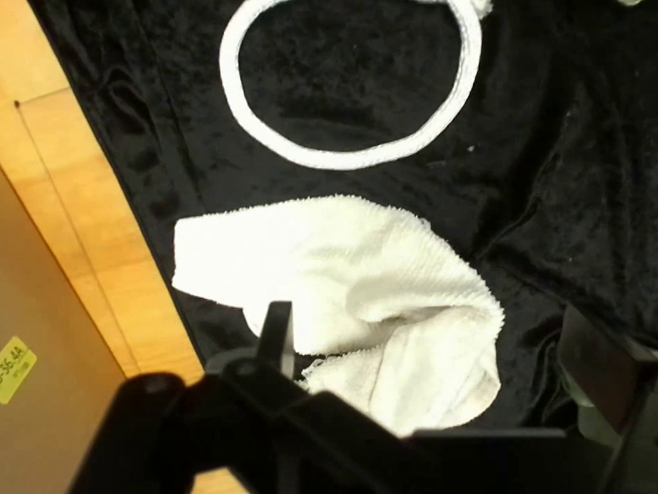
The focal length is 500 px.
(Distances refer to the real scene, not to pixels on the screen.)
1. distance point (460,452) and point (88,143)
41.6 centimetres
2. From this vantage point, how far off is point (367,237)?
40.7 centimetres
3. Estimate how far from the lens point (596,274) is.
40.5 centimetres
